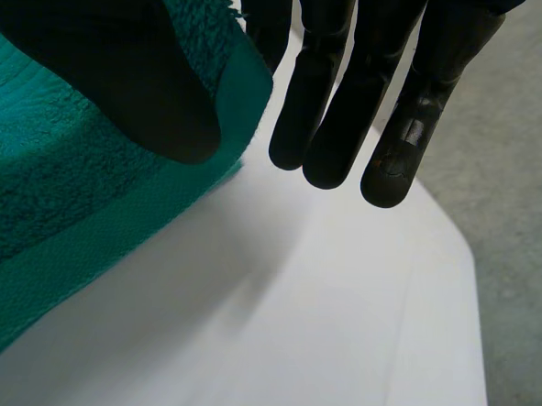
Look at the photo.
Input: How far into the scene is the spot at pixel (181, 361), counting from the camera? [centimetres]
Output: About 15.9 centimetres
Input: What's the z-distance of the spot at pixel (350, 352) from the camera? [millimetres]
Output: About 240 millimetres
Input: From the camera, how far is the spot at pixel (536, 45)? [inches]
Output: About 17.9 inches
